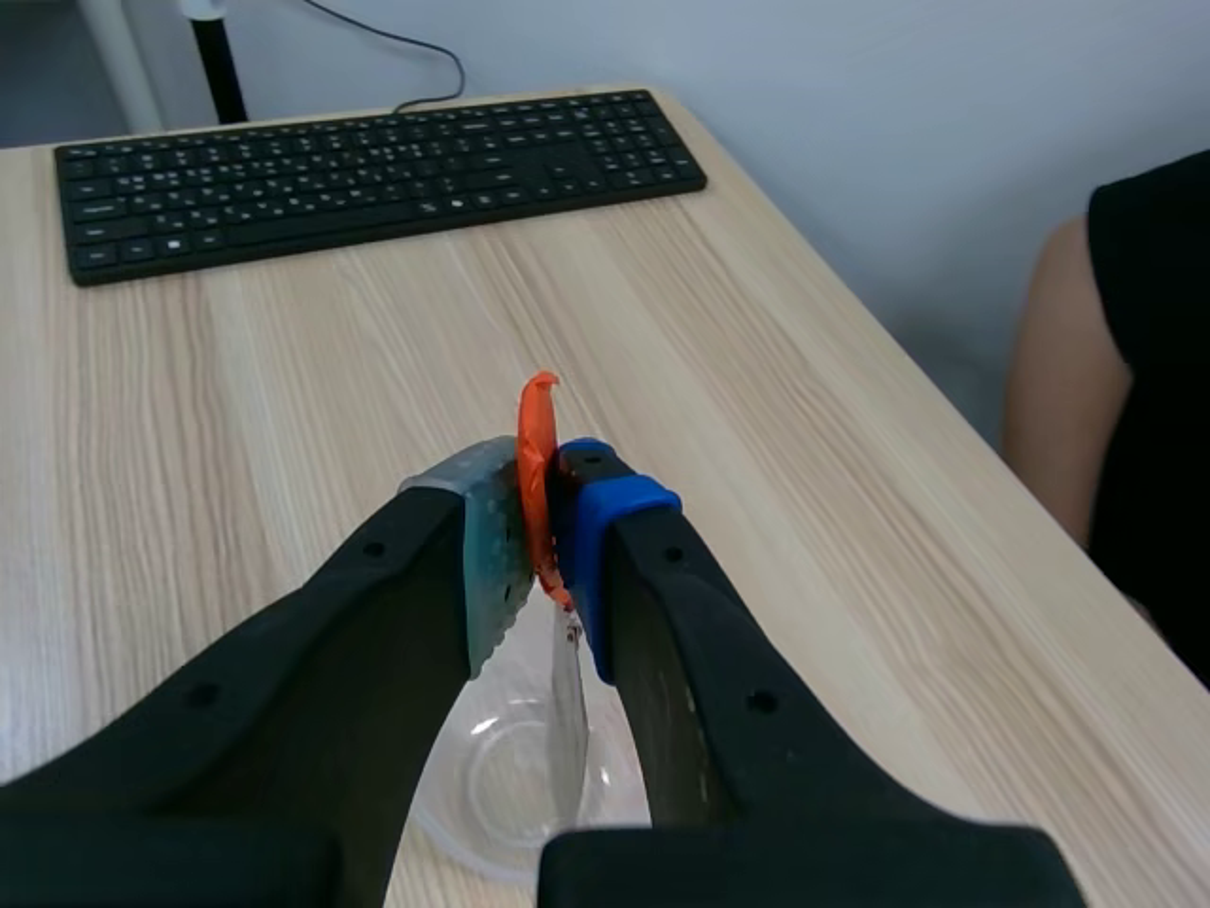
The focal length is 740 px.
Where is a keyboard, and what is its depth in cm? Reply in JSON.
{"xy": [199, 199], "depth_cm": 45.0}
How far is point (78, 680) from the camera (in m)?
0.296
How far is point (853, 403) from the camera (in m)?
0.447
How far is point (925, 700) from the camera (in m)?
0.342
